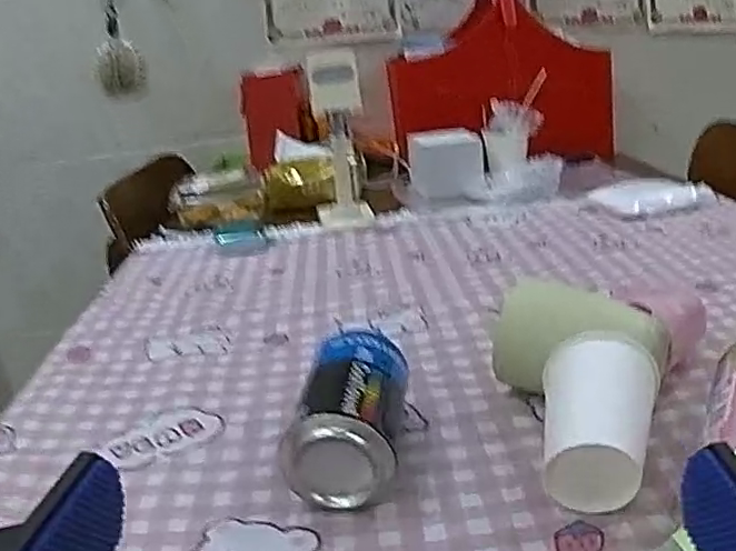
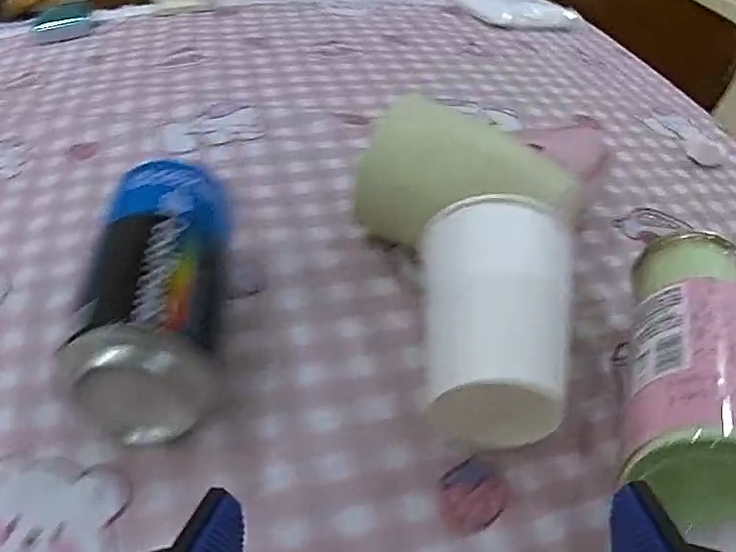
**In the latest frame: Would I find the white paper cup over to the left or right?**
right

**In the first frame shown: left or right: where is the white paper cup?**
right

